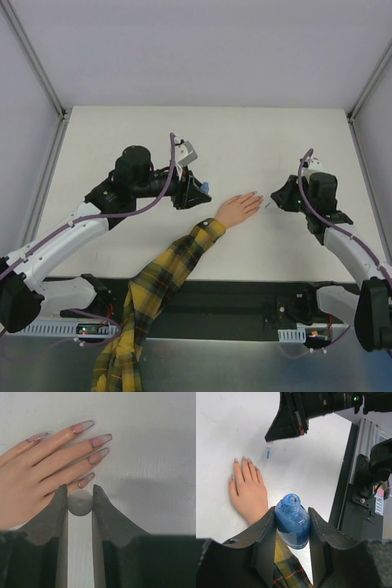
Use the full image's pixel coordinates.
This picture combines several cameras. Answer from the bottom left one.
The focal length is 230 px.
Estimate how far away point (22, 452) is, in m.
0.263
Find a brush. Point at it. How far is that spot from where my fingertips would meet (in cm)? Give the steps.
Where the fingertips would meet: at (81, 491), depth ≈ 14.9 cm
Brush: at (80, 504), depth ≈ 12.3 cm
Forward = object depth - fingertip depth = 12.3 - 14.9 = -2.6 cm
Right of the fingertips ≈ 0.0 cm
Down from the fingertips ≈ 0.4 cm
Straight-line distance = sqrt(forward^2 + right^2 + down^2) = sqrt((-2.6)^2 + 0.0^2 + 0.4^2) = 2.6 cm
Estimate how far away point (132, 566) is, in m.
0.040
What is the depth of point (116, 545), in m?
0.042
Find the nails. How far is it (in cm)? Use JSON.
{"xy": [94, 443], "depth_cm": 23.7}
